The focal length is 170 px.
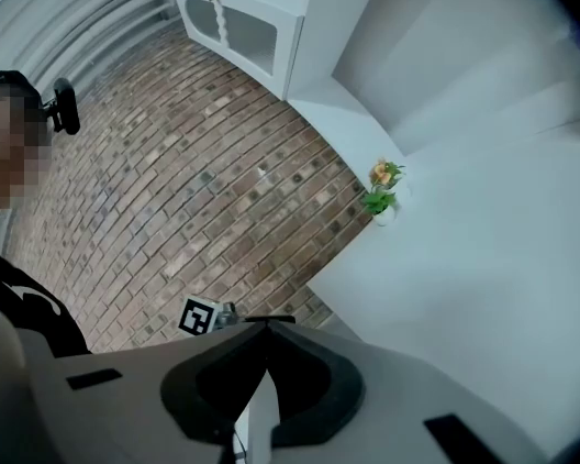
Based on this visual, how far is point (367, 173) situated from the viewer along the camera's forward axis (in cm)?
52.4

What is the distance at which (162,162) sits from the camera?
525mm

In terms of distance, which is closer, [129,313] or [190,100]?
[129,313]

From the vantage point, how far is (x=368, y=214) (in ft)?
2.246

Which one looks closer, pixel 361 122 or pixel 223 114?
pixel 361 122

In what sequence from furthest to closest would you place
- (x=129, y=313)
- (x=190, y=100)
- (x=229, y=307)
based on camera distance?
(x=190, y=100), (x=129, y=313), (x=229, y=307)

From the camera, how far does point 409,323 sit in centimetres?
18.0

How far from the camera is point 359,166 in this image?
0.521m

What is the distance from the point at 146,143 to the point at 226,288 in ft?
2.298

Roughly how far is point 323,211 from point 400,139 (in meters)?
0.437

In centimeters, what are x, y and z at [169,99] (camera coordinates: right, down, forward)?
(-52.0, -61.7, 52.8)

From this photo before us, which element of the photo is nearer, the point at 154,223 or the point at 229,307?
the point at 229,307

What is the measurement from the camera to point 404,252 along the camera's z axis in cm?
30.1

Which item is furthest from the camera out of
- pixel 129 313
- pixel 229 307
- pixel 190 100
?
pixel 190 100

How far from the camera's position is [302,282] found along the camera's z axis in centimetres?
62.2

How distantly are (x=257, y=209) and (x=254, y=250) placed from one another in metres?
0.149

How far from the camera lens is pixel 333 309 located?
1.041 ft

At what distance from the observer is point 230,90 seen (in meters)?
0.585

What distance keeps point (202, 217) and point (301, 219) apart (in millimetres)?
367

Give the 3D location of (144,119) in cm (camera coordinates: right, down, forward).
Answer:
(-63.2, -52.6, 50.4)

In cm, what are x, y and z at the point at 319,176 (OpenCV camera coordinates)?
(11.7, -21.8, 64.6)

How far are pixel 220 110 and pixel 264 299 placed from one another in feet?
2.592

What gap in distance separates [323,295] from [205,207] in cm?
49.0
